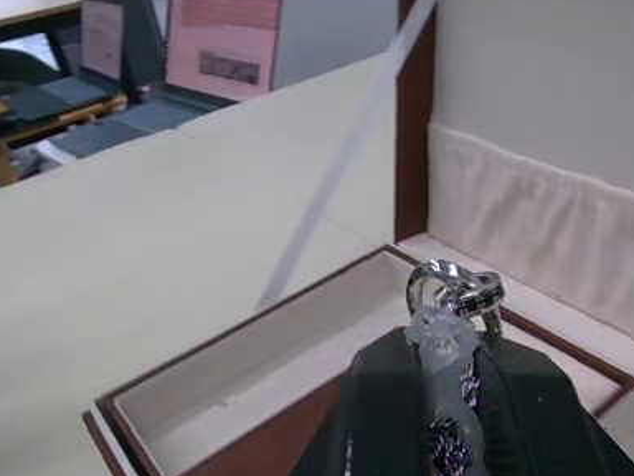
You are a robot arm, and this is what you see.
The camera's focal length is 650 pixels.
- Distance of the surface at x=264, y=90 from the lens?
- Around 1.155 m.
- Quick check: how far is the surface at x=532, y=60 from the surface at x=451, y=303?
- Around 0.198 m, point to point.
- Depth of the surface at x=633, y=258 minus depth of the surface at x=451, y=303?
- 0.143 m.
